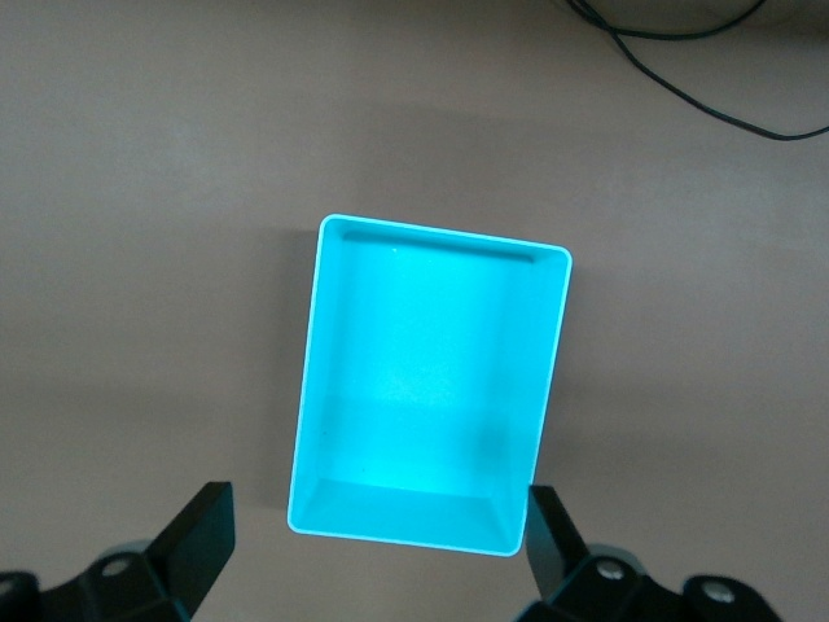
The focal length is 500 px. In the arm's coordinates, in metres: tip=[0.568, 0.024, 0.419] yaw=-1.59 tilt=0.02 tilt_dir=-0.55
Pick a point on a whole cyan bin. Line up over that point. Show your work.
Whole cyan bin: at (435, 323)
Going straight down, the gripper lands at: (401, 329)
Error right in the picture ≈ 0.039 m
Error up in the picture ≈ 0.007 m
Picture right, in the arm's axes = (cos(yaw), sin(yaw)) = (cos(-1.59), sin(-1.59)) = (-0.019, -1.000)
Picture up, in the arm's axes = (-sin(yaw), cos(yaw)) = (1.000, -0.019)
Move = error right * picture right + error up * picture up = 0.039 * (-0.019, -1.000) + 0.007 * (1.000, -0.019) = (0.006, -0.039) m
Goal = tip + move = (0.568, 0.024) + (0.006, -0.039) = (0.574, -0.015) m
Length of the move = sqrt(0.006^2 + (-0.039)^2) = 0.039 m
Already lined up (within 0.02 m)? 0.039 >= 0.02, so no
